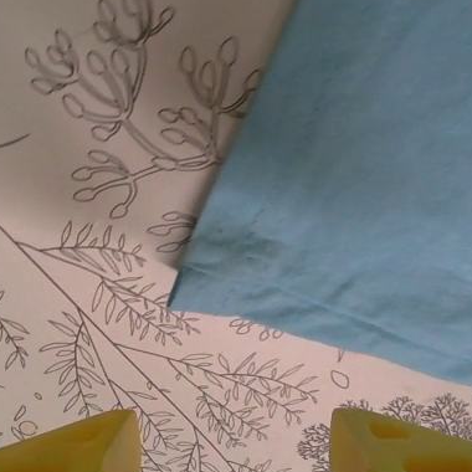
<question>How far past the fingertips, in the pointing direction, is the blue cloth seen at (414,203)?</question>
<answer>about 5.5 cm</answer>
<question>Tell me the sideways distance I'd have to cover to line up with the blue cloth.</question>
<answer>right 4.9 cm</answer>
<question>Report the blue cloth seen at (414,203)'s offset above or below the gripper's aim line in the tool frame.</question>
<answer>up 2.7 cm</answer>
